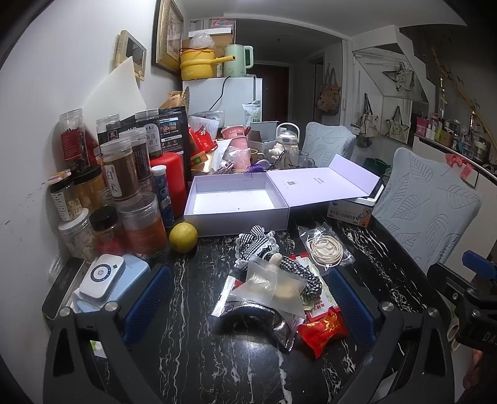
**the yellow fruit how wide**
2.1 inches

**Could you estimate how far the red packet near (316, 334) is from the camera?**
7.5 inches

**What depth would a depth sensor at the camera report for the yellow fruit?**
13.3 inches

